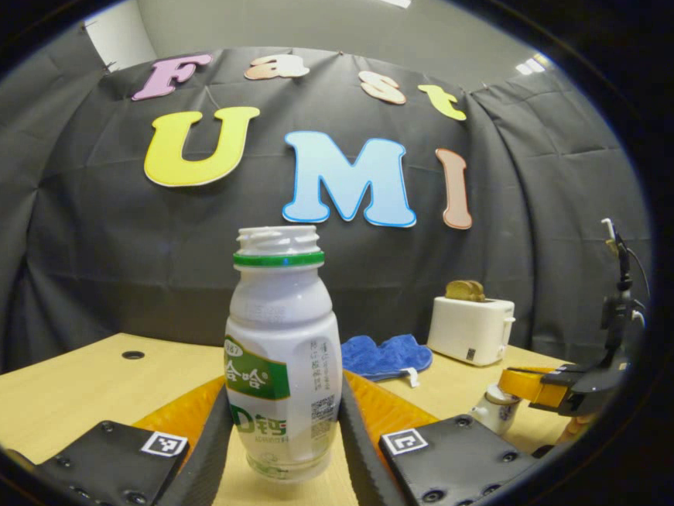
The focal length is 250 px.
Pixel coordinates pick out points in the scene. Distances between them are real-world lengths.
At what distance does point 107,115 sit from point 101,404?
1.21m

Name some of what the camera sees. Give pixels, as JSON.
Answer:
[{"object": "small white teapot", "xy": [492, 410]}, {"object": "white uncapped water bottle", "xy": [282, 371]}]

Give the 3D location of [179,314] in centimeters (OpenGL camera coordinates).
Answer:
(-40.7, -18.2, -53.2)

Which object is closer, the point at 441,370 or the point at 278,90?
the point at 441,370

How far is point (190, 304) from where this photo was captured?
542mm

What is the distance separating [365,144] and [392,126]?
17.1 cm

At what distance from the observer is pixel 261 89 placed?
69.7cm

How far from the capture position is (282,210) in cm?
63.4

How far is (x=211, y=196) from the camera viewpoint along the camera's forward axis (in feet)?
1.96

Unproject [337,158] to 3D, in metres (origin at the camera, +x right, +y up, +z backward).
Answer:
(0.012, 0.319, -0.693)

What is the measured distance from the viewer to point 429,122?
82.1 cm

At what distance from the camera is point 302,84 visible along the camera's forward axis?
73.5 cm

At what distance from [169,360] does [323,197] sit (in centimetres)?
61.4

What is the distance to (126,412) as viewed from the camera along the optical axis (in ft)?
0.59

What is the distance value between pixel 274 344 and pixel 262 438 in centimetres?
6.8

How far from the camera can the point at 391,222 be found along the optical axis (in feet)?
2.28

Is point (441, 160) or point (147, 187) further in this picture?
point (441, 160)

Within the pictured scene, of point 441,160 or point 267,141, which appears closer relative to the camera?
point 267,141
